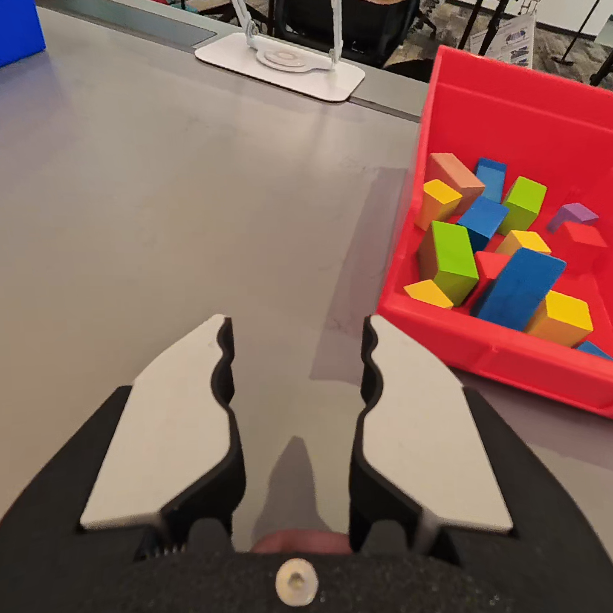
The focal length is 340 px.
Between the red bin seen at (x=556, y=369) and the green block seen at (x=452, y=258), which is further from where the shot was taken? the green block
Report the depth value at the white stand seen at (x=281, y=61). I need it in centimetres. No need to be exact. 54 centimeters
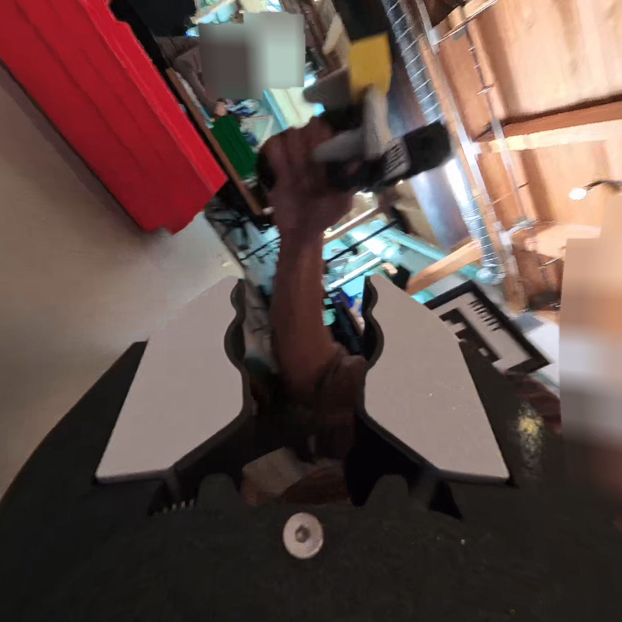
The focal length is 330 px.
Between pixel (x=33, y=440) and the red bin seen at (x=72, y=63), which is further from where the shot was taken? the red bin seen at (x=72, y=63)
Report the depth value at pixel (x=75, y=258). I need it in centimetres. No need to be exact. 27 centimeters
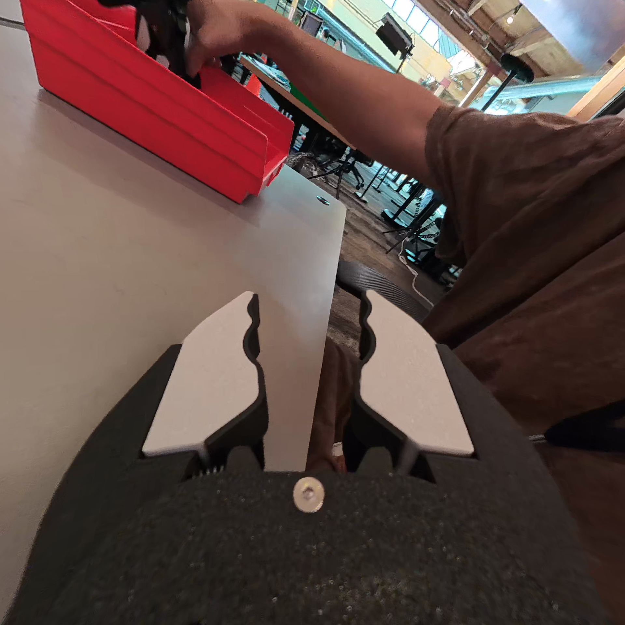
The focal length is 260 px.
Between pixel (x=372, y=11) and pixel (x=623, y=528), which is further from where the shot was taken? pixel (x=372, y=11)
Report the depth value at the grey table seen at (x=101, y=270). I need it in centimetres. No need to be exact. 21 centimeters
